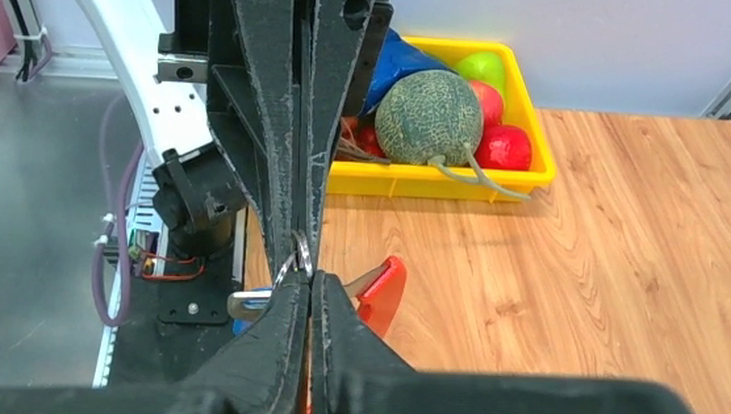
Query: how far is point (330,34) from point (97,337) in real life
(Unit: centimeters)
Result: 46
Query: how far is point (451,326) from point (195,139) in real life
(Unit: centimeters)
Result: 32
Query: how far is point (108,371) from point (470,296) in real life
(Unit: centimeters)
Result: 37
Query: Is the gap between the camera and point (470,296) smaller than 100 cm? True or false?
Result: true
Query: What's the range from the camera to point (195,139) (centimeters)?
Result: 48
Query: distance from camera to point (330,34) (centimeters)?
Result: 16
